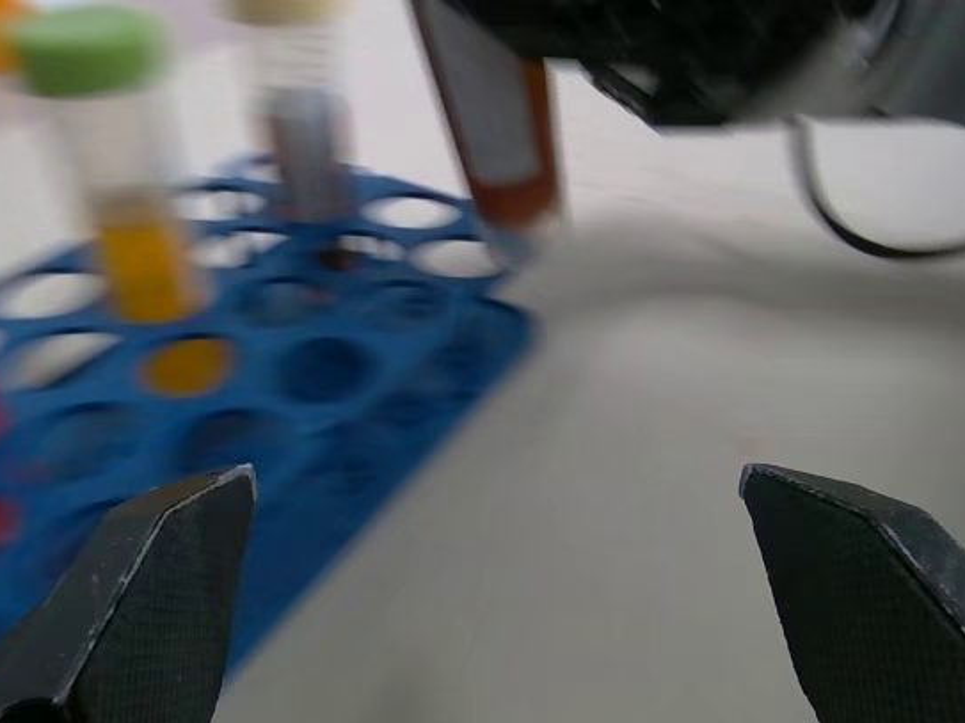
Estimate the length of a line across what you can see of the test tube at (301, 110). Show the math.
Actual span ≈ 2.9 cm
Edges: (254, 113), (345, 108)
Span in pixels = √((345 - 254)² + (113 - 108)²) = 91 px
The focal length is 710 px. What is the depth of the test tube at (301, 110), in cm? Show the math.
Depth = focal length × actual span / span in pixels = 710 × 2.9 / 91 = 22.6 cm
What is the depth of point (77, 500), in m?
0.16
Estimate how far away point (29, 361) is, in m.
0.21
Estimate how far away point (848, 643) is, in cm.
7.7
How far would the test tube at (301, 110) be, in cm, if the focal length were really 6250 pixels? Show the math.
Depth = focal length × actual span / span in pixels = 6250 × 2.9 / 91 = 199.2 cm
